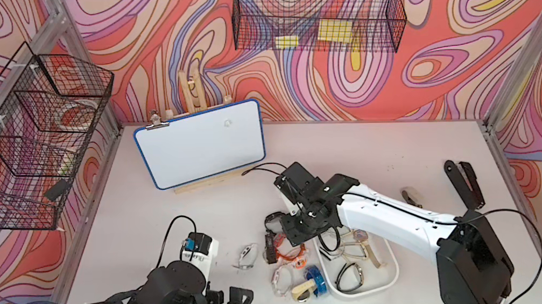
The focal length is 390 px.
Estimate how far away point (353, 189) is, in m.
0.647
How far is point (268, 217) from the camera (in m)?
0.977
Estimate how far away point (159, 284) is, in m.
0.483
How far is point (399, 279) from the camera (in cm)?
84.6
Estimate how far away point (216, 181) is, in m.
1.055
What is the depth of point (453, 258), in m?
0.494
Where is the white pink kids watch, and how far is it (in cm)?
(280, 279), 90.5 cm
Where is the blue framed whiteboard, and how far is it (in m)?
(199, 145), 0.912 m
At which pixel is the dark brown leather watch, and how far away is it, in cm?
(270, 248), 90.6 cm
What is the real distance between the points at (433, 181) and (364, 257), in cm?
32.6
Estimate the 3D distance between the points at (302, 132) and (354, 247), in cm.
44.7
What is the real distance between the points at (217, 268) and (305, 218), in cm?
30.4
